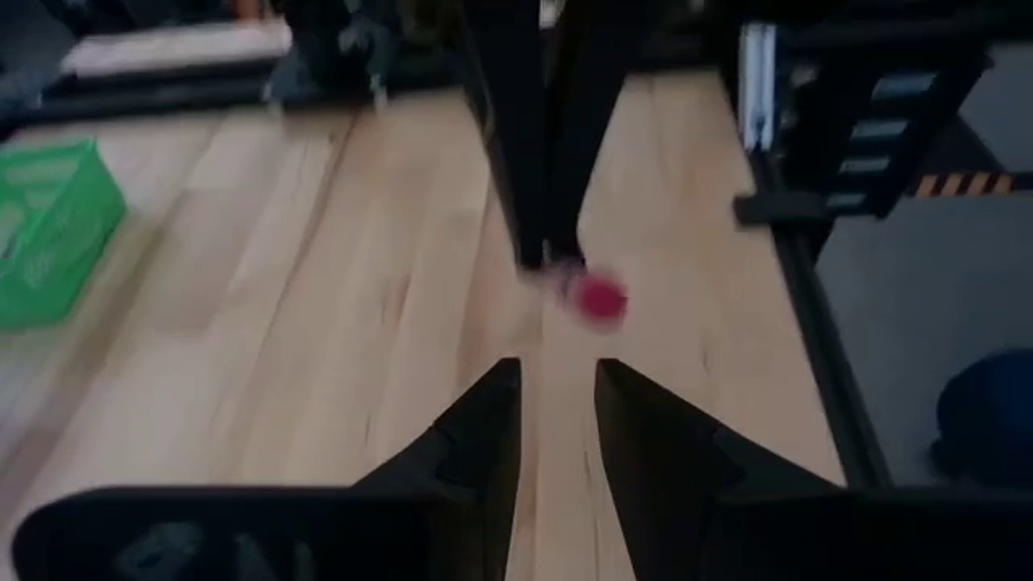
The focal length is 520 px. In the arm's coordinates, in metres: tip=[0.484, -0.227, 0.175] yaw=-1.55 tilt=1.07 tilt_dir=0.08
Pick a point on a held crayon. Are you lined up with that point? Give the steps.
Held crayon: pixel (601, 299)
Spot straight below the gripper: (568, 386)
Offset right in the picture: about 0.006 m
Offset up in the picture: about 0.002 m
Picture right, in the arm's axes = (cos(yaw), sin(yaw)) = (cos(-1.55), sin(-1.55)) = (0.021, -1.000)
Picture up, in the arm's axes = (-sin(yaw), cos(yaw)) = (1.000, 0.021)
Move = offset right * picture right + offset up * picture up = 0.006 * (0.021, -1.000) + 0.002 * (1.000, 0.021) = (0.002, -0.006) m
Goal = tip + move = (0.484, -0.227) + (0.002, -0.006) = (0.486, -0.233) m
Length of the move = sqrt(0.002^2 + (-0.006)^2) = 0.006 m
Lined up (within 0.02 m)? 0.006 < 0.02, so yes
